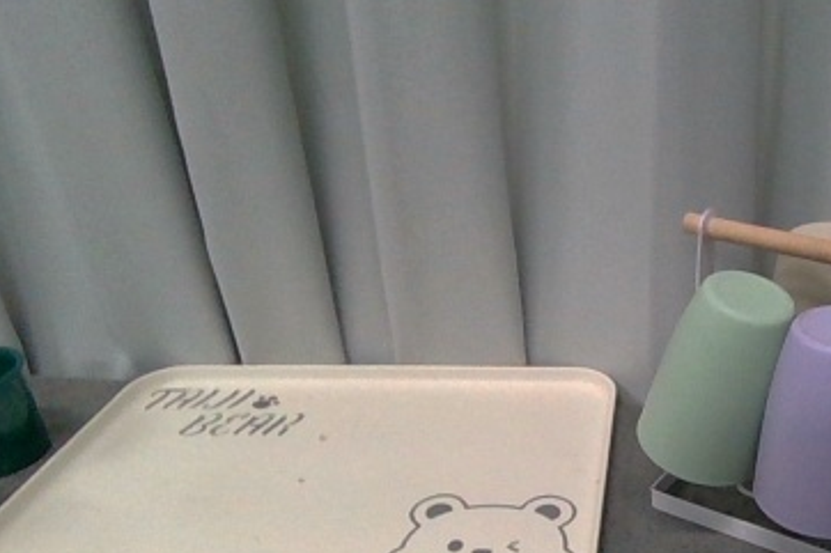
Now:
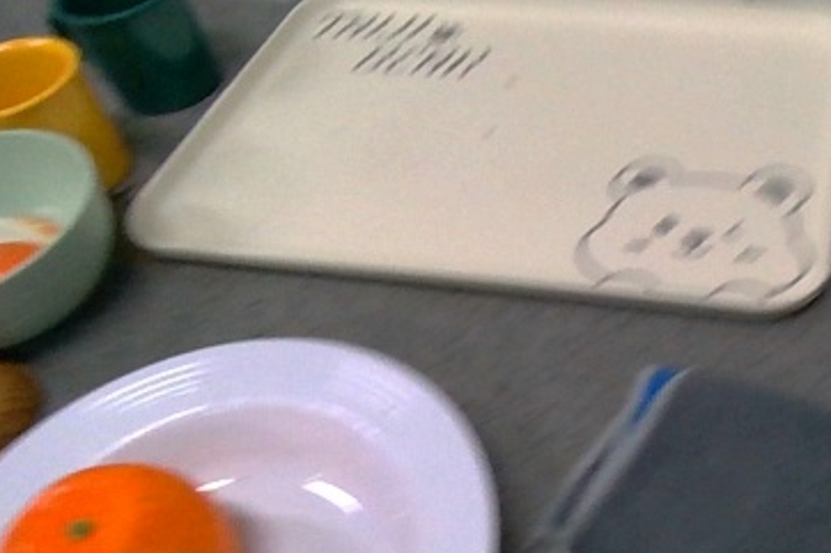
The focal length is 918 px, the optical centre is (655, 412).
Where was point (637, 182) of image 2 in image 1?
[431, 512]
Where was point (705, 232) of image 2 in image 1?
[491, 548]
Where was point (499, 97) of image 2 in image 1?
[311, 451]
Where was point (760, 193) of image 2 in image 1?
[537, 514]
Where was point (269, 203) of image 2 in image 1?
[87, 551]
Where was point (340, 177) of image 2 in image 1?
[159, 525]
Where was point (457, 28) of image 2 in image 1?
[275, 399]
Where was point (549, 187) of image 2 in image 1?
[354, 521]
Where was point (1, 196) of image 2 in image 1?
out of view
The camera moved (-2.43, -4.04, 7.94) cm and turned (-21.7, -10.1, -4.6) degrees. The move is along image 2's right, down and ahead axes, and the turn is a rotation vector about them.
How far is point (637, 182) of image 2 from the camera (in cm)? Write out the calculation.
Match in image 1: (431, 512)
Lens distortion: small
Corrected for the turn = (431, 512) rotated by (21.7, 10.1, 4.6) degrees = (601, 147)
Disparity in x = 601 - 637 = -36 px
Pixels from centre = 601 - 655 = -54 px
Depth = (focal length × move right - pixels from centre × move ahead) / disparity = (918 × (-2.43) - (-54) × 7.94) / (-36) = (-2230.74 - (-428.76)) / (-36) = -1801.98 / (-36) = 50.1 cm
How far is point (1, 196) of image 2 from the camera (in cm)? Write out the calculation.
Match in image 1: out of view, so can't triangulate
Depth by eye ≈ 47.4 cm
